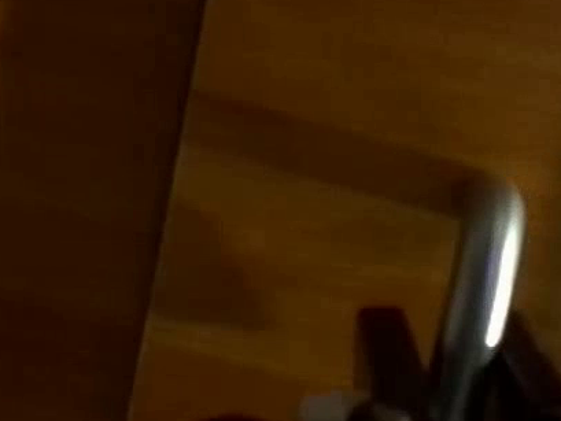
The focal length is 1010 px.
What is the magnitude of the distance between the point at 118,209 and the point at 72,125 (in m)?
0.018

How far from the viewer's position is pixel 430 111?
177 mm

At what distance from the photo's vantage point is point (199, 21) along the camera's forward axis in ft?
0.601

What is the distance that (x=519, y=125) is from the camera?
0.573 ft

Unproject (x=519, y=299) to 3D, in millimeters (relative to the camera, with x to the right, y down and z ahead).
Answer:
(42, 16, 178)

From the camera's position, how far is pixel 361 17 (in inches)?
6.97

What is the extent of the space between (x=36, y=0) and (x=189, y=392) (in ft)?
0.257

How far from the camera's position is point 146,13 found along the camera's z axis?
18.4 cm

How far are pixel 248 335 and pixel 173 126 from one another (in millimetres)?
41

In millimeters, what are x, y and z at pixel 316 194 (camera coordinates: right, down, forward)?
(6, -3, 181)

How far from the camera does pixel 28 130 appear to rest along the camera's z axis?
0.625ft

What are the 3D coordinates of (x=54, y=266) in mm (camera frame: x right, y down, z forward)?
(-44, 11, 193)

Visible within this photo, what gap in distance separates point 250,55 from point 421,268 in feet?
0.159

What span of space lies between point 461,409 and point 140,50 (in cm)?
8.6

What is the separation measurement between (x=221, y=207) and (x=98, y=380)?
1.71 inches

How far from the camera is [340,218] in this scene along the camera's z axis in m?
0.181

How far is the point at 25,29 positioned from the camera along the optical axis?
188mm

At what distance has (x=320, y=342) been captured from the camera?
7.27 inches
